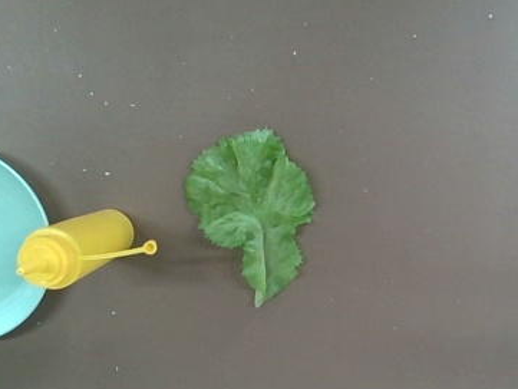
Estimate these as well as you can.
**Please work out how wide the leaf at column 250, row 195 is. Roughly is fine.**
106mm

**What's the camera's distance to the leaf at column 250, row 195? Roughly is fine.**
537mm

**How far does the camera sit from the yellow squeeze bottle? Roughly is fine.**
408mm

